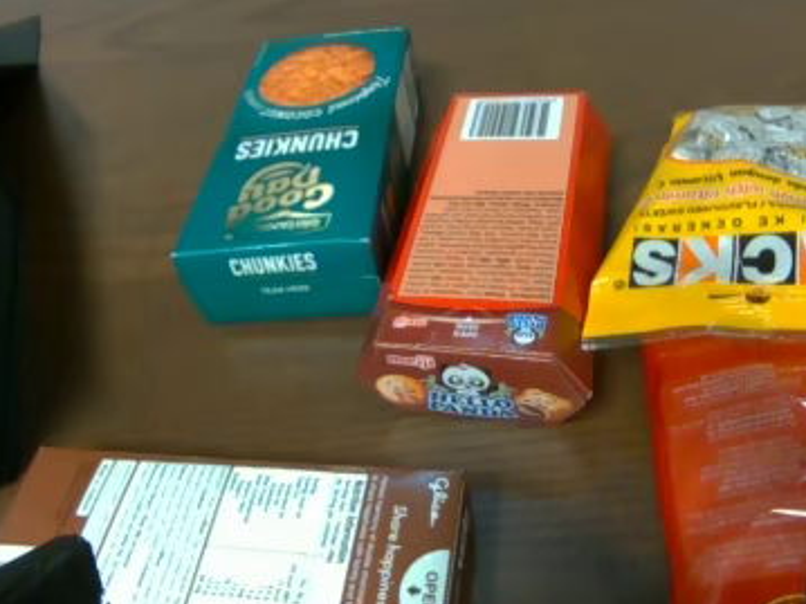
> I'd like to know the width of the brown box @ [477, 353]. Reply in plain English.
roughly 2.7 inches
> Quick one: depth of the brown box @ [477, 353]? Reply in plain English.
About 9.1 inches from the camera.
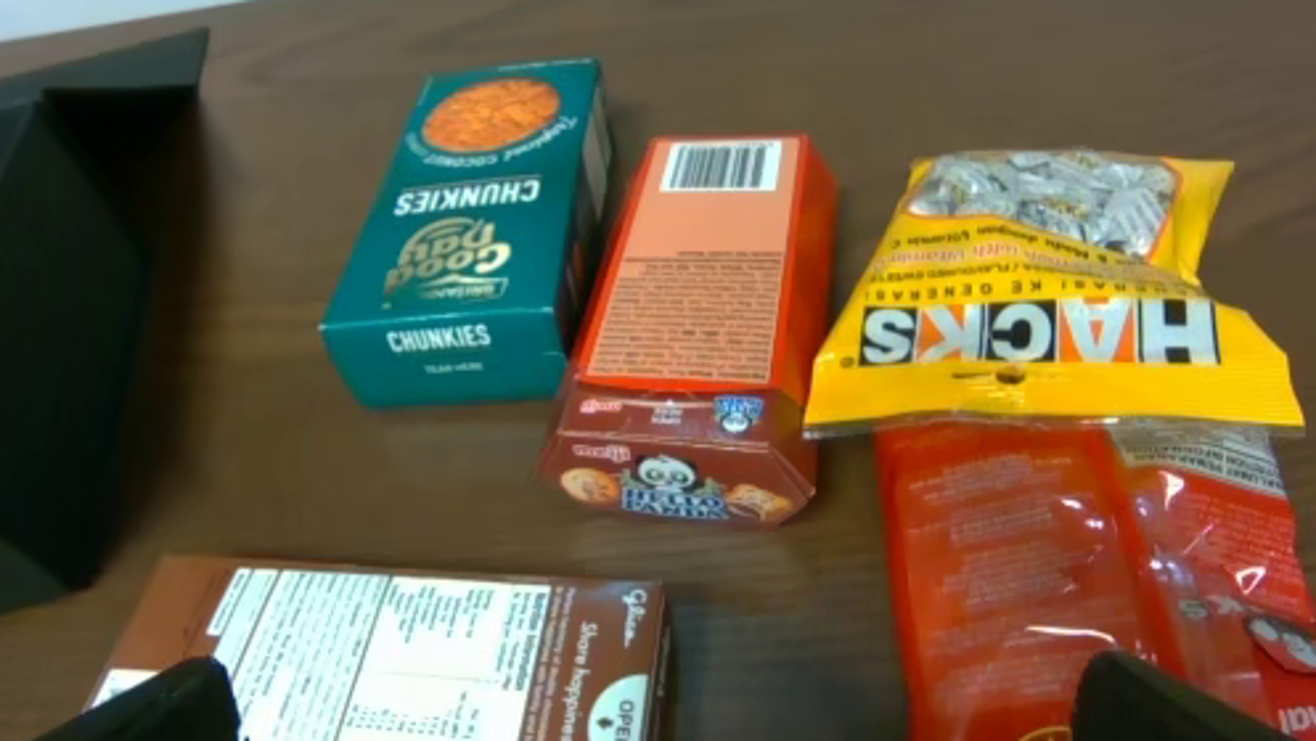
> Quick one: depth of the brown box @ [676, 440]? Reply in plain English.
About 9.2 inches from the camera.
